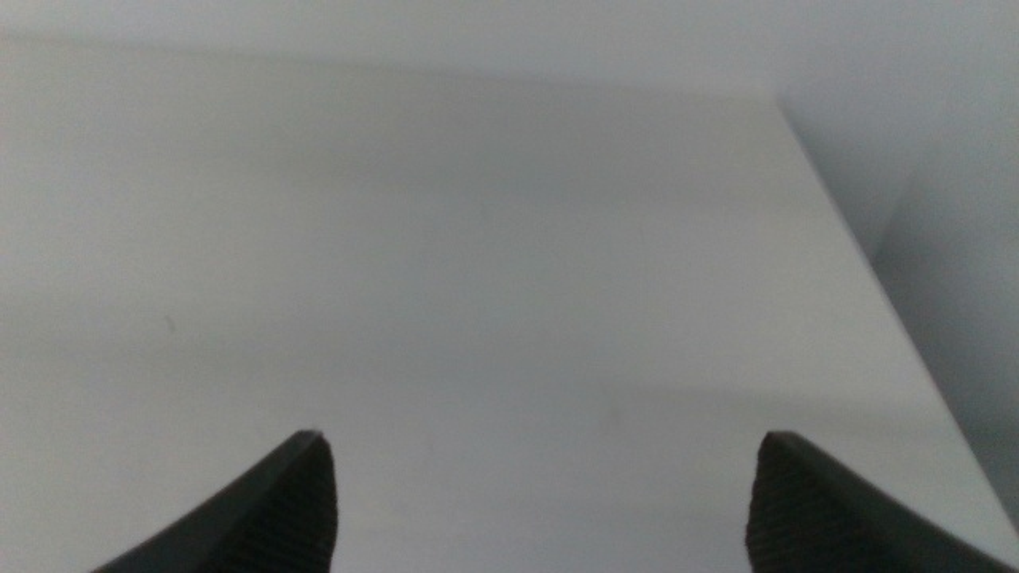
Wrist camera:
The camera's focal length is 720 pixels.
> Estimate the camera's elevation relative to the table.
Roughly 0.247 m
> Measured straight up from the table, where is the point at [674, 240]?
Roughly 0.000 m
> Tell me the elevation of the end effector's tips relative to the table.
Roughly 0.149 m
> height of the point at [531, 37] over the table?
Roughly 0.022 m
